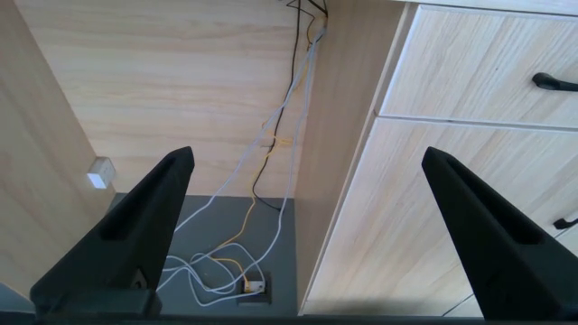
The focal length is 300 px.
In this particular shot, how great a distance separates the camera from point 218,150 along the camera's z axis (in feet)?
3.577

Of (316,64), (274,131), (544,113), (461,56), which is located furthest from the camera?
(274,131)

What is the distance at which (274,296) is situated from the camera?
1.051 metres

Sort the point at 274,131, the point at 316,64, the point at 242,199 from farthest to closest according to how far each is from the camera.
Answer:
1. the point at 242,199
2. the point at 274,131
3. the point at 316,64

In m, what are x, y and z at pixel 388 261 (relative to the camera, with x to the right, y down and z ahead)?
(0.219, 0.190, 0.666)

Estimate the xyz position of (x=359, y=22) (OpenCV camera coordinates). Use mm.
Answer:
(110, -241, 467)

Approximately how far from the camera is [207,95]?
927 mm

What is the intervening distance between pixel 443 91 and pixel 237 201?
1.004 m

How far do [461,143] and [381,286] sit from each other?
0.473 meters

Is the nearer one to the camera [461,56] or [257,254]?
[461,56]

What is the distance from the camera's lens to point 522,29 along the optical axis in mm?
310

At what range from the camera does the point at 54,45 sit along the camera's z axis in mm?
812

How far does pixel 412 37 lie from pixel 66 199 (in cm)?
108.9

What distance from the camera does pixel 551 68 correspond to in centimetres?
33.7

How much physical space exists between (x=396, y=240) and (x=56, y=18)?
98.5cm

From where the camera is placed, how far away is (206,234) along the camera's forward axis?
116.9 cm

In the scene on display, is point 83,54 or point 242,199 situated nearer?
point 83,54

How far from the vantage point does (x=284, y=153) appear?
3.605 feet

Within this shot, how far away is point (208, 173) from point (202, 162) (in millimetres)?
64

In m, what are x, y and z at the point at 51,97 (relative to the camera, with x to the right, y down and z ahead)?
(-0.690, -0.230, 0.866)

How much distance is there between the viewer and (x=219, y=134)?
1041 millimetres

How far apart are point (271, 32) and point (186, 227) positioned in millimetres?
789

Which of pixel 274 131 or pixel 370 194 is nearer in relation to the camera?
pixel 370 194
